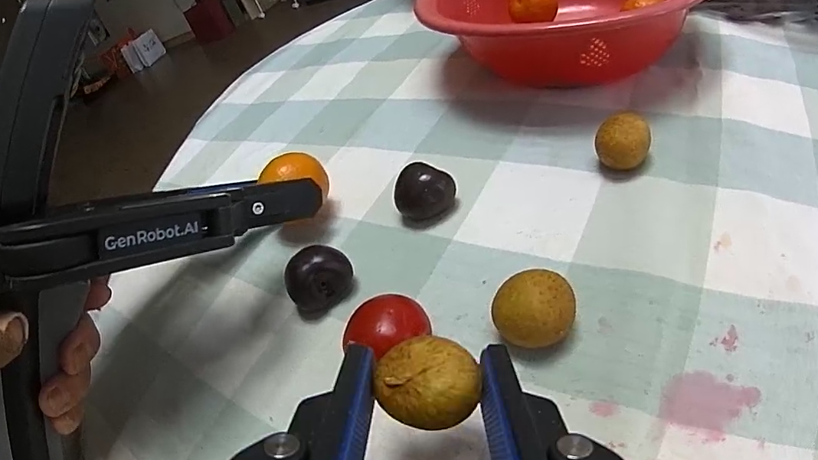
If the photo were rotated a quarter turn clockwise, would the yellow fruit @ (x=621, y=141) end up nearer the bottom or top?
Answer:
bottom
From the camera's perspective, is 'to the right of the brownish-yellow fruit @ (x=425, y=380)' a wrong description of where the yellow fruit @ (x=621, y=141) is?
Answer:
no
